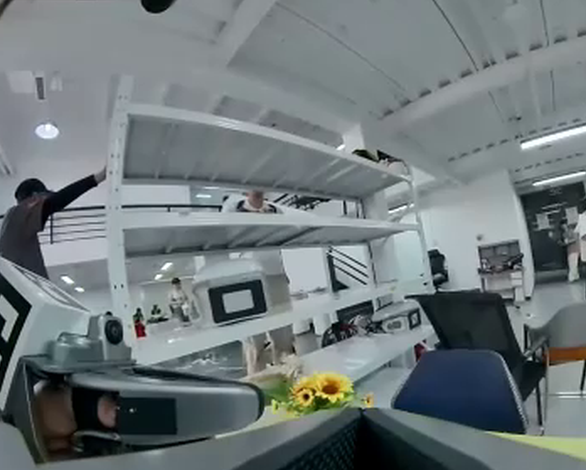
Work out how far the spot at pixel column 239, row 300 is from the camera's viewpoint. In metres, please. 1.041 m
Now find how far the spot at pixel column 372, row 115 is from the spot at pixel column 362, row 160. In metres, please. 1.570 m
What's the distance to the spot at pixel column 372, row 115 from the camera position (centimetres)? 282.6 cm
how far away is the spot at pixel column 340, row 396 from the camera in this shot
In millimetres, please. 427 mm
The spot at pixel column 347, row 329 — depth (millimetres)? 2128 mm
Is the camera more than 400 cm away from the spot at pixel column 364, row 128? no
